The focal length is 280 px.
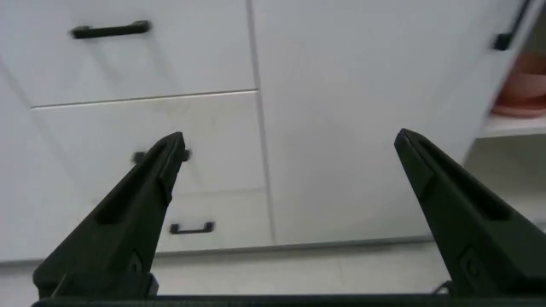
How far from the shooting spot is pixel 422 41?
38.6 cm

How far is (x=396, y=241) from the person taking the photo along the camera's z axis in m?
0.782

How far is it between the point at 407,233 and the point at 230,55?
0.572m

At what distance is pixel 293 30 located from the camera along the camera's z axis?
1.226ft

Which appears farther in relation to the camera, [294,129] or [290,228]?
[290,228]

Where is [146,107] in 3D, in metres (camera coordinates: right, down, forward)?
(-0.203, -0.082, 0.443)

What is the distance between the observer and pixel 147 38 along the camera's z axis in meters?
0.380

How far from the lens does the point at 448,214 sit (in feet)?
0.307

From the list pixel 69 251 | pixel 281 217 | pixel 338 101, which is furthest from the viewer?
pixel 281 217

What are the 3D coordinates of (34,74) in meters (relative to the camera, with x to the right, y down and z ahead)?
(-0.357, -0.125, 0.413)

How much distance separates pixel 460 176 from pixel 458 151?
1.654 feet

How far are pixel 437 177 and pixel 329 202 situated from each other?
498 mm

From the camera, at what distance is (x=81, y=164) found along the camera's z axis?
51.7cm

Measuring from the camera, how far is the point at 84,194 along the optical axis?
0.568m

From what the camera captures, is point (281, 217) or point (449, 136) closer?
point (449, 136)

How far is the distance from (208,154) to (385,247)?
0.563 metres

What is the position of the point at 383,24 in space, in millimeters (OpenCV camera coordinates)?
(145, -178, 370)

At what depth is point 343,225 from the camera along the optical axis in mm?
639

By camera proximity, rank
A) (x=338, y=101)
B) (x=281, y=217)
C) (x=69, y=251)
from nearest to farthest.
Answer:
(x=69, y=251)
(x=338, y=101)
(x=281, y=217)

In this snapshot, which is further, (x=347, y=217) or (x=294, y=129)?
(x=347, y=217)

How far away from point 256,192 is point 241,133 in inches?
5.67

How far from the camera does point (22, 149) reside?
49.9cm

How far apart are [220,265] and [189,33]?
1.974 feet
